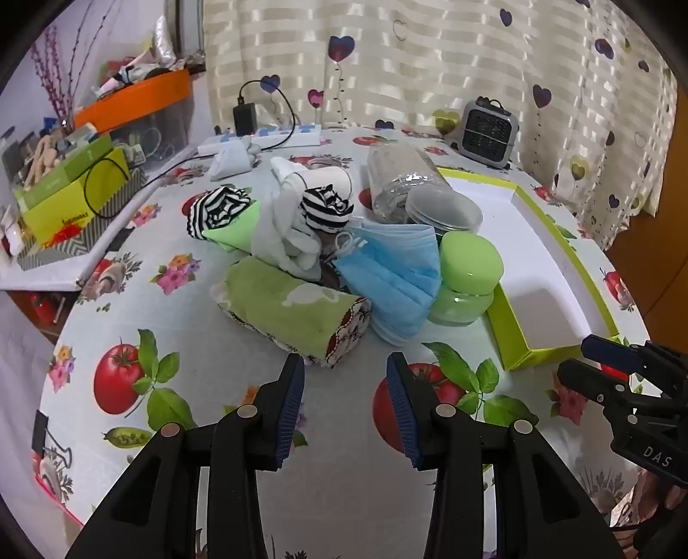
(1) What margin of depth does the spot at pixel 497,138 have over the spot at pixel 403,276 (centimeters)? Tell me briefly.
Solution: Roughly 22.1 centimetres.
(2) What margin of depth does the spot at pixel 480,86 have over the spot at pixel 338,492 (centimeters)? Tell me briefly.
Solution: Roughly 30.2 centimetres.
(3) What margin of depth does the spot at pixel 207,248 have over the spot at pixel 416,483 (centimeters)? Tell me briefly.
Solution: Roughly 12.6 centimetres.
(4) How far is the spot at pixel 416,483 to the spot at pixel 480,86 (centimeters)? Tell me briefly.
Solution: Around 73.4 centimetres, point to point.
